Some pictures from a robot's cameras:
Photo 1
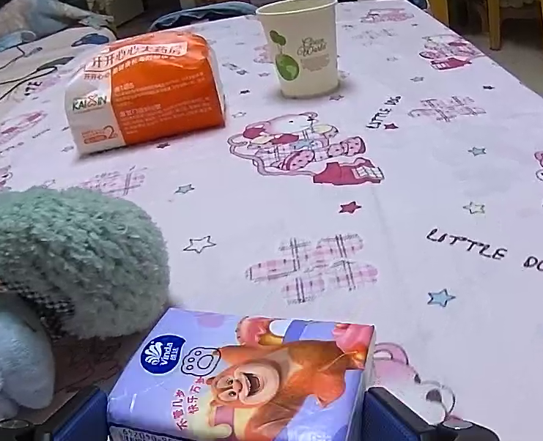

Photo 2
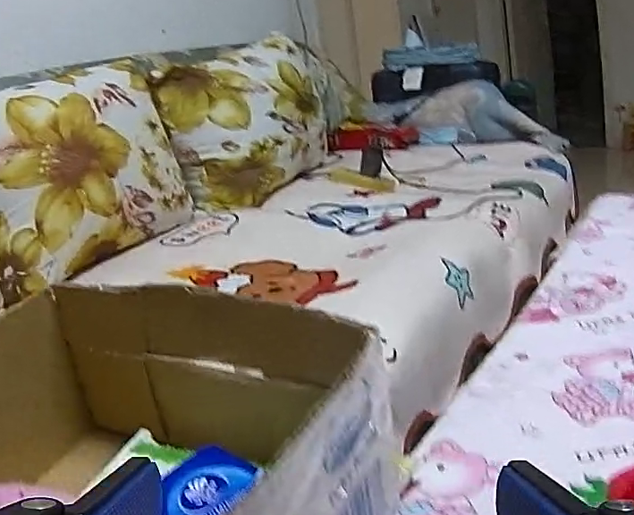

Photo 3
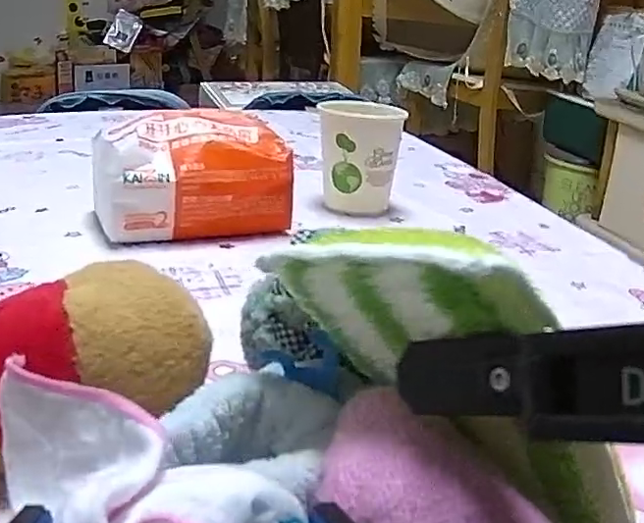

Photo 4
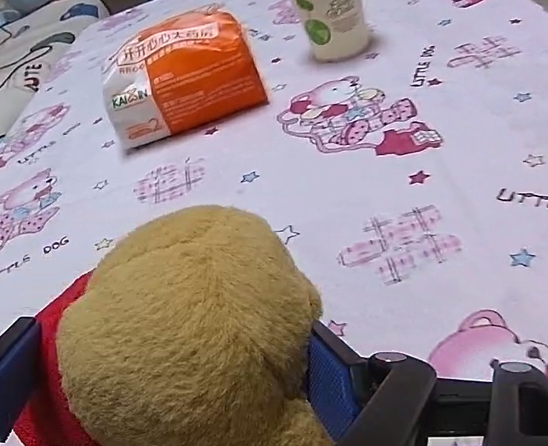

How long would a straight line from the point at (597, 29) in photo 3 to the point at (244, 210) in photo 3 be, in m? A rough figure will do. 1.59
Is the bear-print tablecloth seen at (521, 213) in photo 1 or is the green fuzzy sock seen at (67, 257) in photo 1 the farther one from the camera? bear-print tablecloth
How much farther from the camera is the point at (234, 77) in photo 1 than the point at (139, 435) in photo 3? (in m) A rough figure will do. 0.33
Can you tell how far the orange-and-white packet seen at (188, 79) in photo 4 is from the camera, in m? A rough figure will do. 0.35
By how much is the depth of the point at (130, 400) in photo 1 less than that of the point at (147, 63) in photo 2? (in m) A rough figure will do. 1.09
